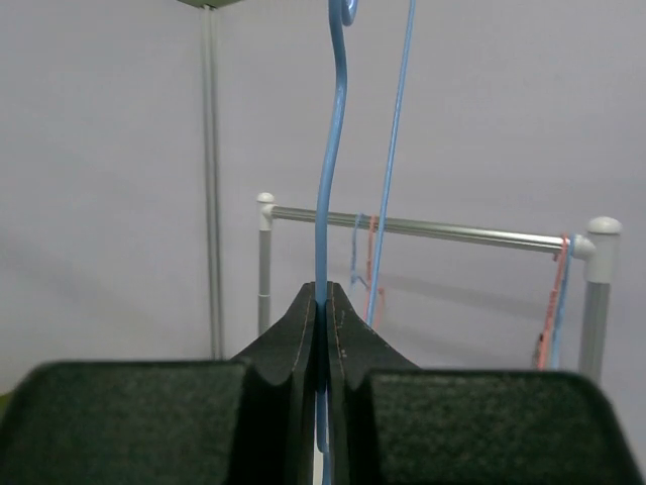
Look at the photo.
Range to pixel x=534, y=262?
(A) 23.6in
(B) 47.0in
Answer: A
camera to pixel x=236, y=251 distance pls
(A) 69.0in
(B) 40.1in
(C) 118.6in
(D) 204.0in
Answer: B
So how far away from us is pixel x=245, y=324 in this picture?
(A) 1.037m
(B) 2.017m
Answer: A
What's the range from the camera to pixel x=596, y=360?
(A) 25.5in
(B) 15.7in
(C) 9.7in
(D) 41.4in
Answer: B
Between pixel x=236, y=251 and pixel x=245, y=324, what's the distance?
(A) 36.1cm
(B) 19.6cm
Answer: B
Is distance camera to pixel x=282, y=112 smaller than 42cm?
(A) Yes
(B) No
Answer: B
